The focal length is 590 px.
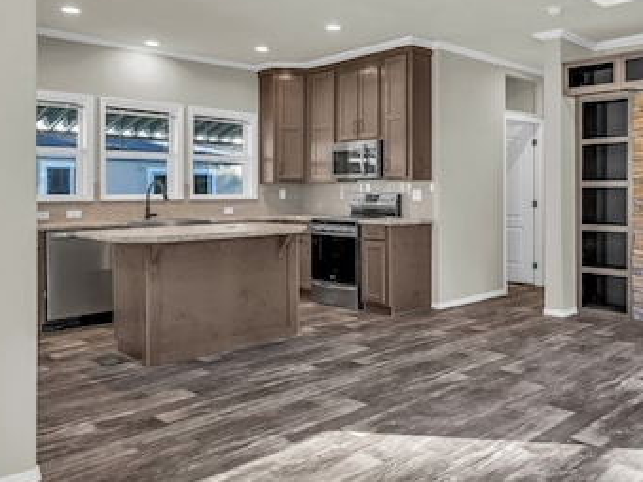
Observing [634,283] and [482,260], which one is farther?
[482,260]

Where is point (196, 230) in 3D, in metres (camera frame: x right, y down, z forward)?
(-0.88, -0.10, 4.60)

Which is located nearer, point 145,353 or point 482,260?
point 145,353

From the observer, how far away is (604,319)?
17.2 feet

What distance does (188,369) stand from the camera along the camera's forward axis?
4.33 metres

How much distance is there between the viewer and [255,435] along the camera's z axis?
3.14m

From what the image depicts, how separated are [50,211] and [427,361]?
3.91m

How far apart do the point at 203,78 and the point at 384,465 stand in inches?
210

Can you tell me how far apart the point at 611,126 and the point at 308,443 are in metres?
4.38

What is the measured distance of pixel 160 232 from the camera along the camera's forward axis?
430 centimetres

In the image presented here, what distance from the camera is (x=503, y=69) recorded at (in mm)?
6444

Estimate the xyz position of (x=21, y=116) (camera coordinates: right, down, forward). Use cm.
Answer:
(-118, -52, 260)

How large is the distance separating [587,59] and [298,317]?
11.9 feet

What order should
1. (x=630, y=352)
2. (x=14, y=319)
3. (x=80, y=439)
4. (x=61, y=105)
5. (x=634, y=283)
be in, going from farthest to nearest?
(x=61, y=105) → (x=634, y=283) → (x=630, y=352) → (x=80, y=439) → (x=14, y=319)

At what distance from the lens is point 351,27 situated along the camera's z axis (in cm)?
539

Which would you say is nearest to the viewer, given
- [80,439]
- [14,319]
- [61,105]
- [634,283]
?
[14,319]

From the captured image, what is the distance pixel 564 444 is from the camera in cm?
278

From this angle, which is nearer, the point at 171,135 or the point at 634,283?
the point at 634,283

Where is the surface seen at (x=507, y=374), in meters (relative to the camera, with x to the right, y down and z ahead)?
(1.24, 0.88, 3.85)

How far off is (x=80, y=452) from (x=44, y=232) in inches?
114

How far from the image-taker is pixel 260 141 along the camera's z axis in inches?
288

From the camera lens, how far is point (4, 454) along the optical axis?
106 inches

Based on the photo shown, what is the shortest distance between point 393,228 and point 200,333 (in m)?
2.03
